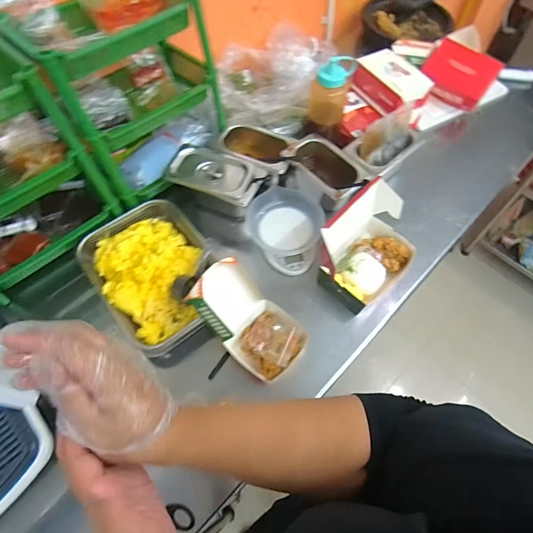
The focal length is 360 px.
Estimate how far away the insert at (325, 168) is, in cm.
81.4
